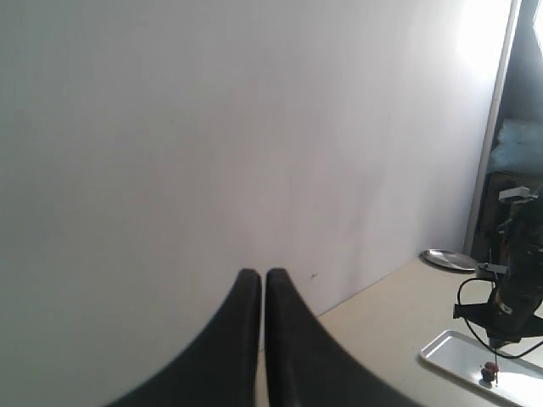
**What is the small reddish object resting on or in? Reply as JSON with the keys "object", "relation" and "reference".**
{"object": "small reddish object", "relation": "in", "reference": "shallow silver tray"}

**From the camera, how far is point <124, 351>? Tell me briefly.**
Somewhere near 64.0 cm.

**farther from camera: the steel dish at <454, 259> than point <421, 300>?**
Yep

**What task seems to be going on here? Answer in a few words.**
Handling a small item at a tray

**Distance of the steel dish at <454, 259> relative to point <421, 300>? Tell me briefly.**
roughly 37.0 cm

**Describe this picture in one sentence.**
Dark gripper fingers show at the bottom edge in front of a plain pale wall, while on the right a light tabletop holds a round silver dish and a shallow silver tray with a small reddish object, with a black device and cable above the tray.

